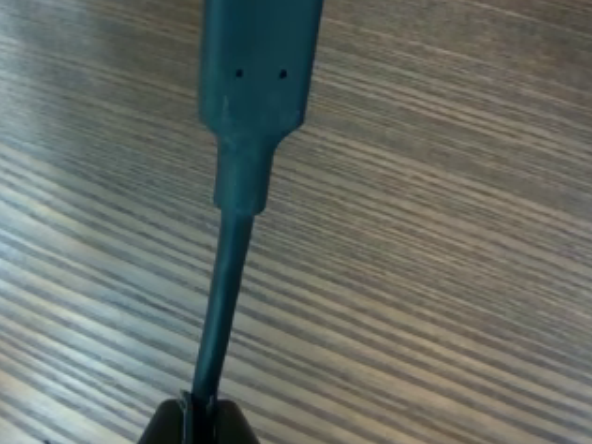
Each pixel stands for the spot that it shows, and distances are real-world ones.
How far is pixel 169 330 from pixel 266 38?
0.539ft

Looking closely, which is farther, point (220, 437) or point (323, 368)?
point (323, 368)

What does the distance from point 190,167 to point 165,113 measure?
0.021m

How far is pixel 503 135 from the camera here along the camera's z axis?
18.9cm

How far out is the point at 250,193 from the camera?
0.088 meters

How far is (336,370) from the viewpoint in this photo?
0.216 m

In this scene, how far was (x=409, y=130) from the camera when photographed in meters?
0.193

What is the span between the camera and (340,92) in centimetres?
19.4

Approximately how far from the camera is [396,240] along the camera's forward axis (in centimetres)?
20.2

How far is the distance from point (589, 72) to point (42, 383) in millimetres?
223

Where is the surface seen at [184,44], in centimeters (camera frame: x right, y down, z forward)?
(-3.7, -5.9, 19.8)

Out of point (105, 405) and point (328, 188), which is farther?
point (105, 405)

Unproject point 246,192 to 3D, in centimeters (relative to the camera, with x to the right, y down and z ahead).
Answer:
(-0.7, -0.4, 8.8)

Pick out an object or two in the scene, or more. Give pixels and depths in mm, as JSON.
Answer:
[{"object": "floppy charger", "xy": [261, 40], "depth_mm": 79}]

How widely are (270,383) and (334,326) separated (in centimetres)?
3.3

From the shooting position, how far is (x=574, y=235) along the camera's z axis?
0.192 m

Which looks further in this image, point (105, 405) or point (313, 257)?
point (105, 405)

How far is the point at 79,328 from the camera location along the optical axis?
0.231 metres
